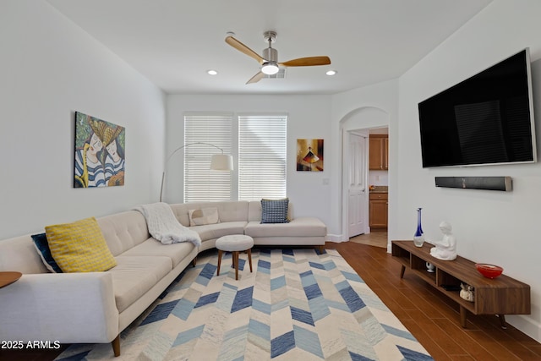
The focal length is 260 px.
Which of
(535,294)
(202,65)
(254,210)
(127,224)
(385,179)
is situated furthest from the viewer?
(385,179)

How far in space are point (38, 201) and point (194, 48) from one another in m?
2.35

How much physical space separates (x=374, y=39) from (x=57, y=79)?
11.0 ft

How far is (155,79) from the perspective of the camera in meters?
4.33

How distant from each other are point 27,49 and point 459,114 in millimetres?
4059

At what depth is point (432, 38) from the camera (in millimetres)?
2986

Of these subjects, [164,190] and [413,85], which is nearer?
[413,85]

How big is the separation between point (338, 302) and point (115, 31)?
378 centimetres

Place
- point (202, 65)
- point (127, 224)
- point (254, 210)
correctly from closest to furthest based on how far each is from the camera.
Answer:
point (127, 224), point (202, 65), point (254, 210)

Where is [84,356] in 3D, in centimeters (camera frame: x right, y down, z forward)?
(-135, 128, 187)

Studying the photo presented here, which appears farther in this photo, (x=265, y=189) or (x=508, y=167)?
(x=265, y=189)

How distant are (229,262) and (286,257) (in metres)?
0.89

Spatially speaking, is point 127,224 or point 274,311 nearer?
point 274,311

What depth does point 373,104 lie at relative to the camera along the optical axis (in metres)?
4.57

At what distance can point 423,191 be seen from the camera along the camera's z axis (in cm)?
356

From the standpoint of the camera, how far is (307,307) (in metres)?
2.56

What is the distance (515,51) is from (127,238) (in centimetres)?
423

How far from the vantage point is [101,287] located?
5.69 feet

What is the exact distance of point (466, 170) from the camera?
2742 millimetres

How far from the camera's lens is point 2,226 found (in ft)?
6.59

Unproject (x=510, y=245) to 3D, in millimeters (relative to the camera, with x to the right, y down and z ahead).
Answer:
(2061, 560, 2221)

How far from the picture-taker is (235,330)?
2.18 meters

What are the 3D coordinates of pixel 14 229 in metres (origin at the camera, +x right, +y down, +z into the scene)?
(-2.09, 0.40, 2.11)
